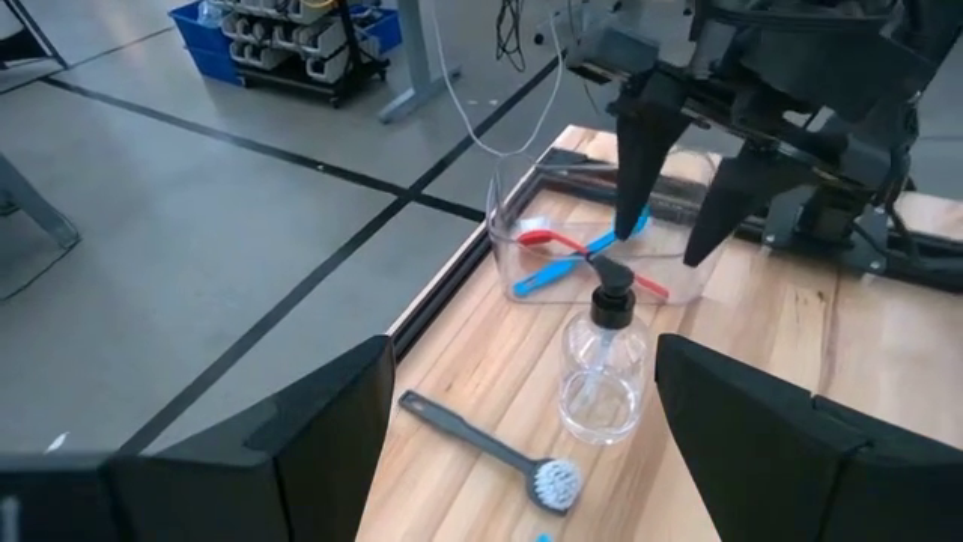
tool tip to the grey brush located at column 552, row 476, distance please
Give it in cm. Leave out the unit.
32

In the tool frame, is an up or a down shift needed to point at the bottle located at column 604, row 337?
down

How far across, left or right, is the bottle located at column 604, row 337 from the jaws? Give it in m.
0.08 right

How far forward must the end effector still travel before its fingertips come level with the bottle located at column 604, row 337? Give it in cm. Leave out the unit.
23

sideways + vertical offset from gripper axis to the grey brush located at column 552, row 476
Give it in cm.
4 right, 23 down

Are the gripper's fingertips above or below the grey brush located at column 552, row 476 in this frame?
above

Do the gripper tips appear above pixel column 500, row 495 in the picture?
yes

